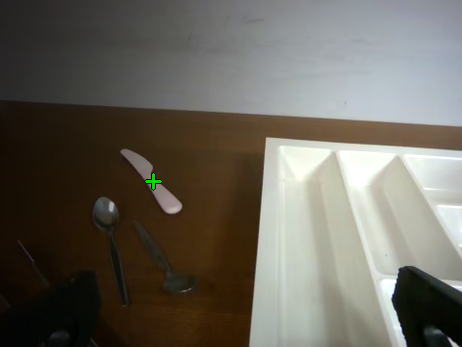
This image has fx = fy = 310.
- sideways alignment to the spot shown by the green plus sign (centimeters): 12.9 left
